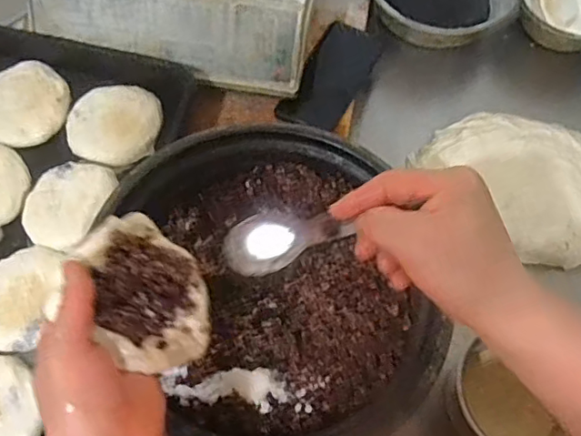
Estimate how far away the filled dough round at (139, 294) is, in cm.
37.5
